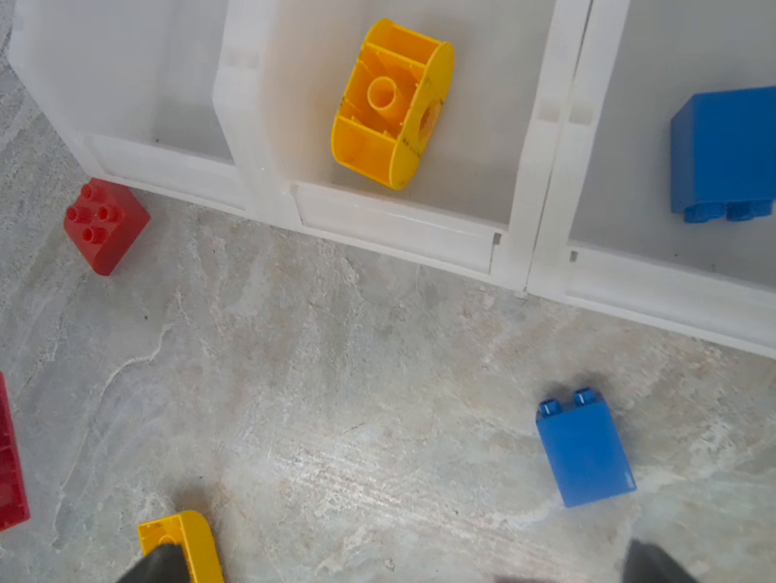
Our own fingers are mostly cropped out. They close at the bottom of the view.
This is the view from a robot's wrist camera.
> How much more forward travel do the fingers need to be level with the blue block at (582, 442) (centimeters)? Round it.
Roughly 10 centimeters
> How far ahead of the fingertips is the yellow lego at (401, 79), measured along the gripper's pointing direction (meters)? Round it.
Roughly 0.17 meters
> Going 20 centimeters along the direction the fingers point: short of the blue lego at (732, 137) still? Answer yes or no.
No
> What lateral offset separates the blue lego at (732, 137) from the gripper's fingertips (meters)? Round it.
Right 0.12 meters
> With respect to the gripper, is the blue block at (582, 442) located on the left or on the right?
Right
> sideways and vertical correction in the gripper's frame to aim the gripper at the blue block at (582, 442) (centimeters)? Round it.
Right 8 centimeters, down 6 centimeters
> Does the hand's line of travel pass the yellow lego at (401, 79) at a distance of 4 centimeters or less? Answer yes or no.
No
